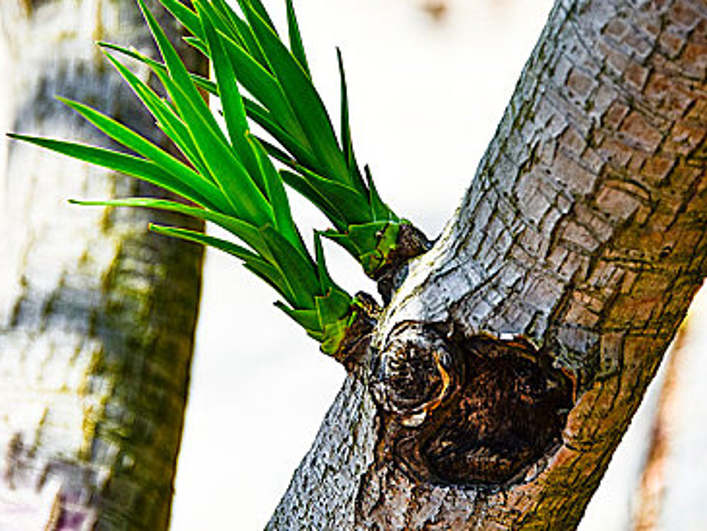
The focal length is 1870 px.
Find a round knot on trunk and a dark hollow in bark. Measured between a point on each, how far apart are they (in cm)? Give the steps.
Round knot on trunk: at (417, 371), depth ≈ 98.4 cm
Dark hollow in bark: at (469, 406), depth ≈ 100.0 cm
Gap across the image ≈ 3.6 cm
Depth gap = 100.0 − 98.4 = 1.6 cm
Total distance = √(gap across the image² + depth gap²) = √(3.6² + 1.6²) = 3.9 cm
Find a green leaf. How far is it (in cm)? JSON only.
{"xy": [208, 132], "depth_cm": 104.8}
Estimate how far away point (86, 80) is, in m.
1.411
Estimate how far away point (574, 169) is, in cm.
93.5
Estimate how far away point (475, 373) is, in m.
0.997
